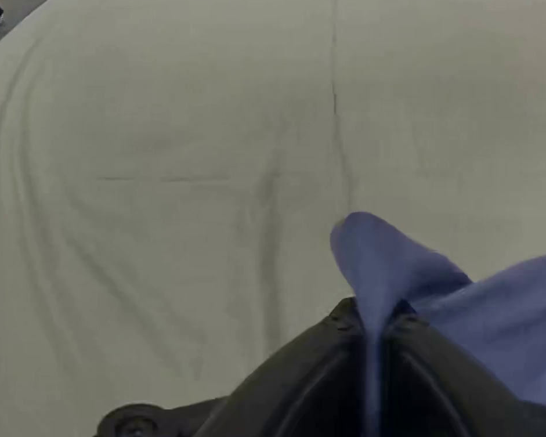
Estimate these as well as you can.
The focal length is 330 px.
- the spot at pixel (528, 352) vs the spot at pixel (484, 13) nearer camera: the spot at pixel (528, 352)
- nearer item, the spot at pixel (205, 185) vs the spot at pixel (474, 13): the spot at pixel (205, 185)
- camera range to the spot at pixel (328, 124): 12.9 inches
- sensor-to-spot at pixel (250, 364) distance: 8.7 inches
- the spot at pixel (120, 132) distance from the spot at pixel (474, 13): 25.2 inches
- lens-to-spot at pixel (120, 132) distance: 14.0 inches
